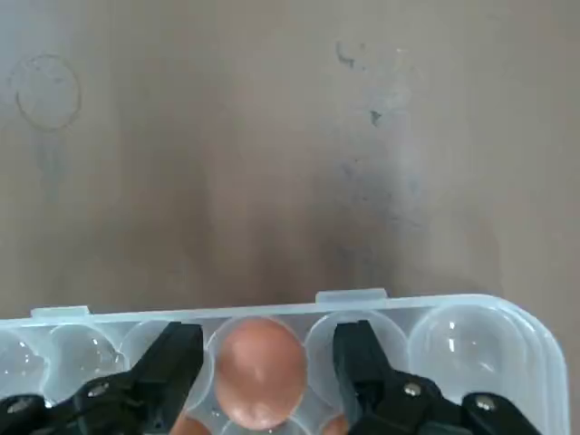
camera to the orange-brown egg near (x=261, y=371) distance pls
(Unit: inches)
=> The distance between the lens and the orange-brown egg near (x=261, y=371) is 5.7 in.
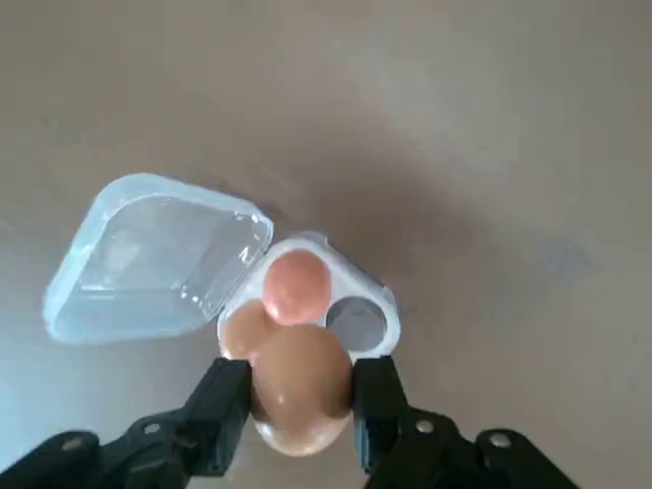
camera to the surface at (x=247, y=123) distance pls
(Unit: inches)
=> The distance between the lens and the surface at (x=247, y=123) is 10.4 in.
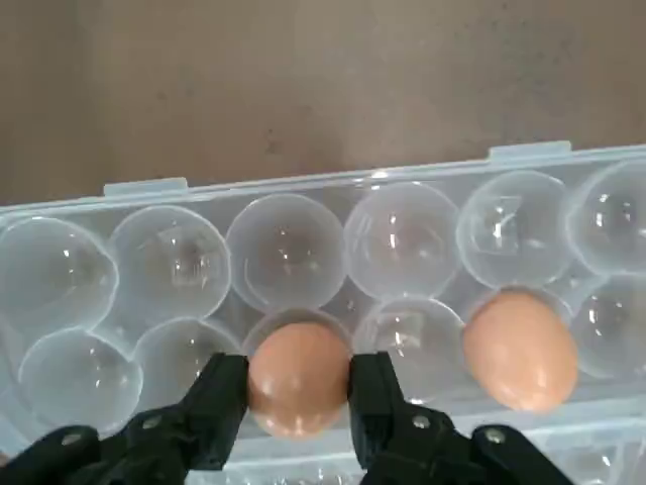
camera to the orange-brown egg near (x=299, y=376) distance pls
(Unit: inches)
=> The distance between the lens and the orange-brown egg near (x=299, y=376) is 4.9 in.
